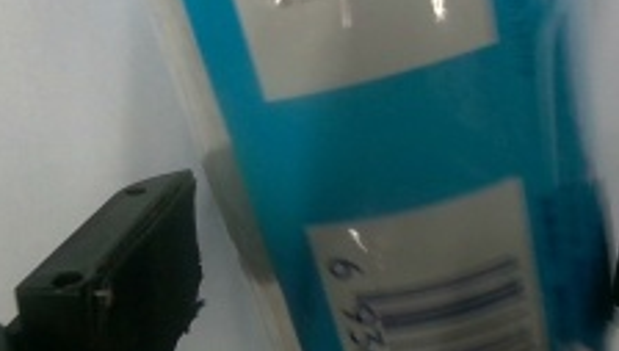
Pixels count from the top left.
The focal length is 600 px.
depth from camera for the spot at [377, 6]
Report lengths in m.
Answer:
0.063 metres from the camera.
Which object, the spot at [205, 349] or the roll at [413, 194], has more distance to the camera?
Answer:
The spot at [205, 349] is more distant.
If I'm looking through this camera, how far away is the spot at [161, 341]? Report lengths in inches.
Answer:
Estimated at 3.2 inches.
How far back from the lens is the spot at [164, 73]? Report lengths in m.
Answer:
About 0.118 metres.
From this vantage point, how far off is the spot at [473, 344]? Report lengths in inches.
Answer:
The spot at [473, 344] sits about 2.8 inches away.
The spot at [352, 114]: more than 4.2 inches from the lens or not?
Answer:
no
